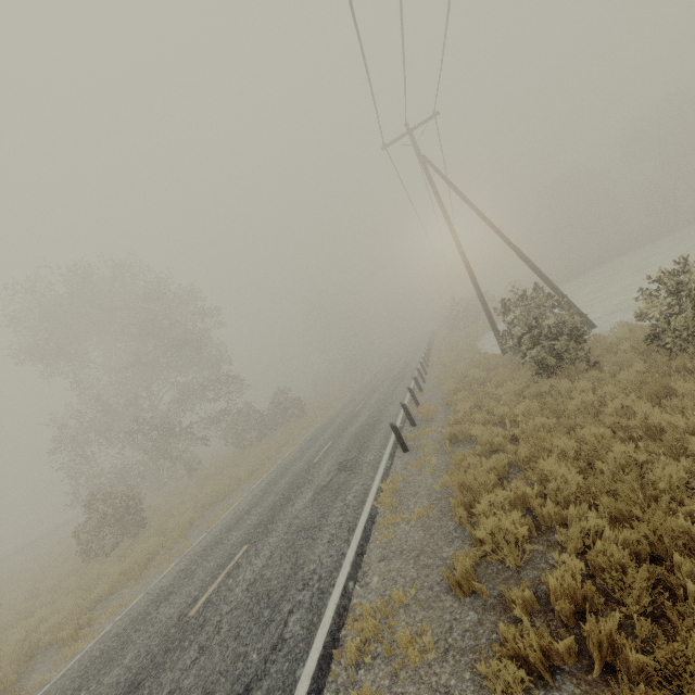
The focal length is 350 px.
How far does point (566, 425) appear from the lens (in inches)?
309

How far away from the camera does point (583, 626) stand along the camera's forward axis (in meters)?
3.56

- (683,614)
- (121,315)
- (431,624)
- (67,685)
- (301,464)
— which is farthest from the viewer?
(121,315)

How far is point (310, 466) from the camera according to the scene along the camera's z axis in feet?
46.0

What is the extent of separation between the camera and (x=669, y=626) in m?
3.24

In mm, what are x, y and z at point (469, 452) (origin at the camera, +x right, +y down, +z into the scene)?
(3093, 2653, 8797)

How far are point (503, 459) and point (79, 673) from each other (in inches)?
397

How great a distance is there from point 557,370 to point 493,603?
24.1 ft

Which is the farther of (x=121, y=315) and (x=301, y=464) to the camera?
(x=121, y=315)

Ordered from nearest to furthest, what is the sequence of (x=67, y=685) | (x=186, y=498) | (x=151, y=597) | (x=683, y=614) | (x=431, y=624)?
(x=683, y=614) < (x=431, y=624) < (x=67, y=685) < (x=151, y=597) < (x=186, y=498)

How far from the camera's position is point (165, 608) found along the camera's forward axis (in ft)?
26.6

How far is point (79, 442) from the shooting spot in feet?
81.3

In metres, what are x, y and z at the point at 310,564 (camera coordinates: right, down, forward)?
(-0.76, 4.40, 7.06)

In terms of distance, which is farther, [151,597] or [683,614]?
[151,597]

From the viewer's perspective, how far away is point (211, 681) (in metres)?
5.17

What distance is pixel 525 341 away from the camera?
10680 millimetres

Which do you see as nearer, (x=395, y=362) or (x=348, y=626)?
(x=348, y=626)

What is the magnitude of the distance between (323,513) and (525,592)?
594cm

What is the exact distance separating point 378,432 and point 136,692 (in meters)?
10.0

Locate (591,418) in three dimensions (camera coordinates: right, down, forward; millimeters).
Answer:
(5185, 1513, 7391)

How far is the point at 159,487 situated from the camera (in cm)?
3053
